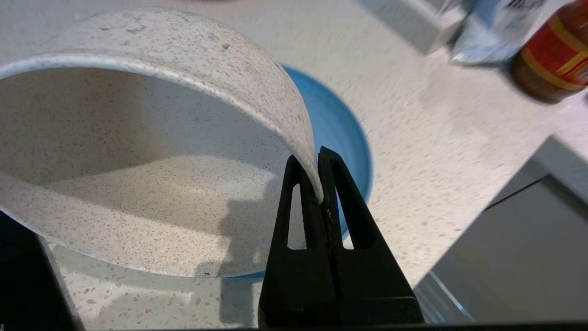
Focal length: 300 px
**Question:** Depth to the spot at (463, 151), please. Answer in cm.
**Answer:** 31.7 centimeters

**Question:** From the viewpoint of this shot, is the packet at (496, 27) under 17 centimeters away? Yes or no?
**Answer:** no

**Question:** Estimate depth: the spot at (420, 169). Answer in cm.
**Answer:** 29.6 centimeters

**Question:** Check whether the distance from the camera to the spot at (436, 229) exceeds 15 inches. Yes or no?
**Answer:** no

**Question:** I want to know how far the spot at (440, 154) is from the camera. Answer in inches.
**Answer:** 12.2 inches

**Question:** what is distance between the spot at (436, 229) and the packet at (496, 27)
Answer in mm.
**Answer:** 292 millimeters

